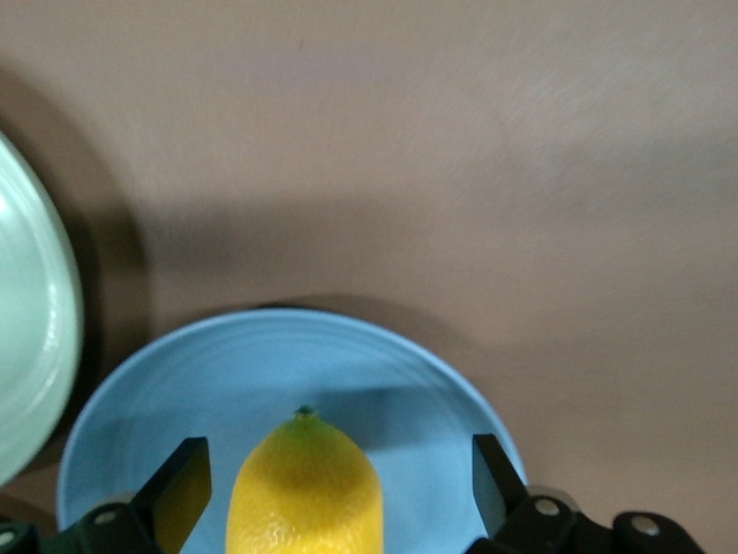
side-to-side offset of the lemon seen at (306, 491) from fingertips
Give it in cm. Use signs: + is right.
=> -1.2
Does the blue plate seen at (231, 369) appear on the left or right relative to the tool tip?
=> left
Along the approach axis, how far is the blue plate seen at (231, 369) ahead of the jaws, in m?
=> 0.029
